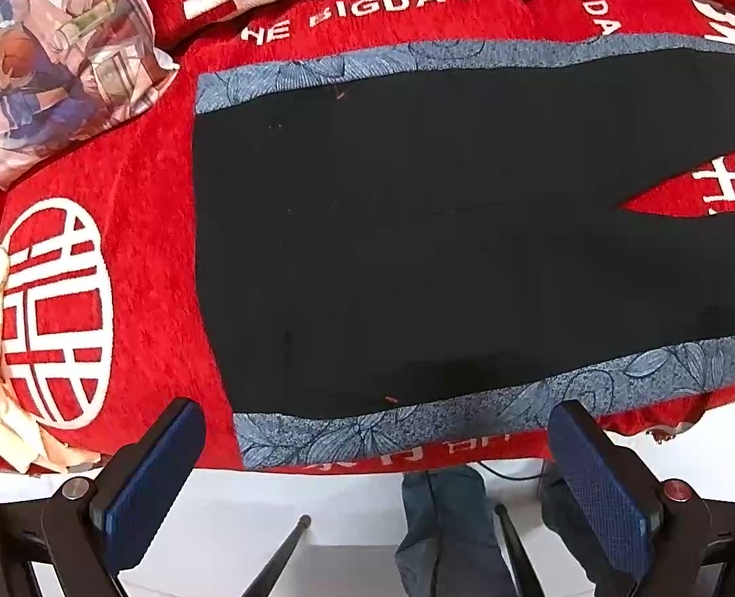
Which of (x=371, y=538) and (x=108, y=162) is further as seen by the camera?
(x=371, y=538)

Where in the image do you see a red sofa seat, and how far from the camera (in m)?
(138, 161), 0.343 m

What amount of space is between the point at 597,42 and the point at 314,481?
856mm

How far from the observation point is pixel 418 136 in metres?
0.30

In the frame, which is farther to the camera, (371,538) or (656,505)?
(371,538)

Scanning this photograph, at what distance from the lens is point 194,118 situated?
31.0 cm

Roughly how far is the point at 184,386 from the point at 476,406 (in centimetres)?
23.6

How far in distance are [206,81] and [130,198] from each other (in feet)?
0.43

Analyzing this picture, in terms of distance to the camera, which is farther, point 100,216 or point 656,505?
point 100,216

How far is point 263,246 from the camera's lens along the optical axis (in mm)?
306

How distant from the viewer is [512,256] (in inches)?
11.57

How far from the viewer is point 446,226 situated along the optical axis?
29.8 cm

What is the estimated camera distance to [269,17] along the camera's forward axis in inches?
13.89

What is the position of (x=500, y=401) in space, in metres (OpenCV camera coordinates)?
(0.096, 0.075, 0.281)

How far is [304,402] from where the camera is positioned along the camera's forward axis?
0.30 meters

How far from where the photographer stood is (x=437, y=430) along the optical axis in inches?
11.19

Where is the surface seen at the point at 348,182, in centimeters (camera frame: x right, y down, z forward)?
(-1.4, -8.7, 30.1)

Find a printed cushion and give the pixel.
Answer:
[31,8]

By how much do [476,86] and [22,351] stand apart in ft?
1.80
